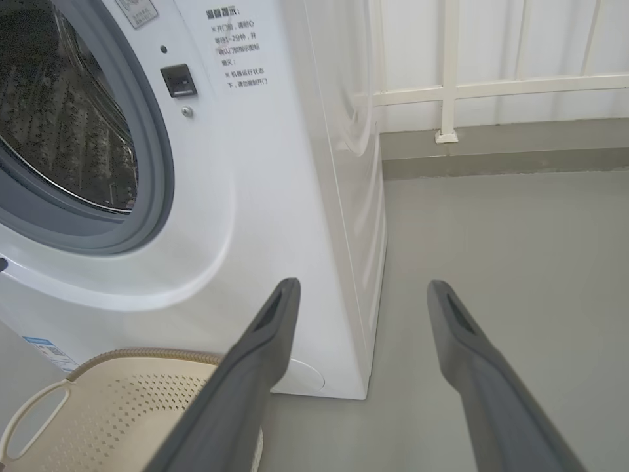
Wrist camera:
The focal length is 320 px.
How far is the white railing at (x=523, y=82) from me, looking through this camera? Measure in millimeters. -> 783 mm.
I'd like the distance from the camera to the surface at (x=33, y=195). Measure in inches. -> 17.1 in.
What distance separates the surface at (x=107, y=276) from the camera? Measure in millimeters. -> 425 mm.
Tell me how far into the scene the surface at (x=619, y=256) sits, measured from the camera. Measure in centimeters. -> 54.5 cm.
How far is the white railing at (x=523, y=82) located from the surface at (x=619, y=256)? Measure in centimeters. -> 51.6 cm.
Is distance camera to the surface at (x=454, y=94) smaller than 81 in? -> Yep.
